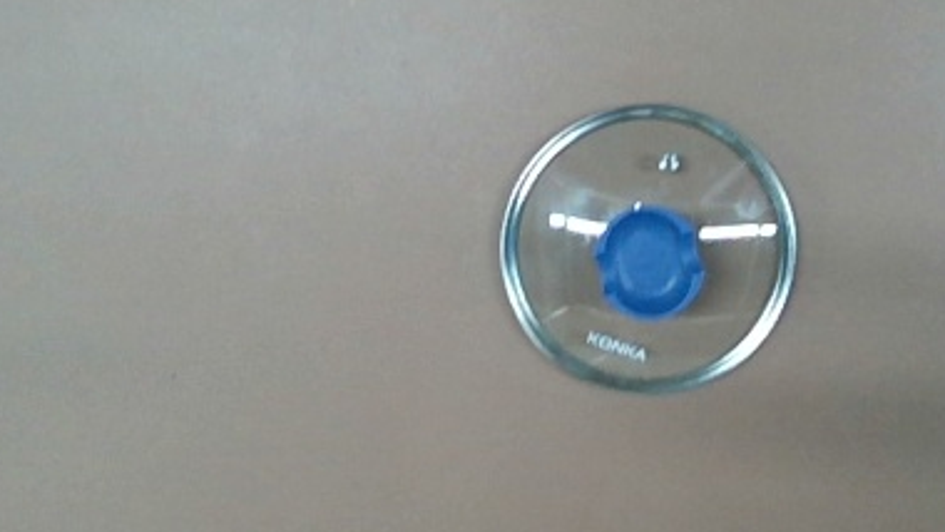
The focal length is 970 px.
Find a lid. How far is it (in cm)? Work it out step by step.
Location: (647, 232)
Edge pixels: (503, 248), (797, 248)
Span in pixels = 797 - 503 = 294 px
Real span ≈ 17.3 cm
Depth = focal length * real span / span in pixels = 970 * 17.3 / 294 = 57.1 cm
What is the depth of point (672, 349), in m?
0.58
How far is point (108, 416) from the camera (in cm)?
61.1
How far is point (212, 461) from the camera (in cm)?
61.0
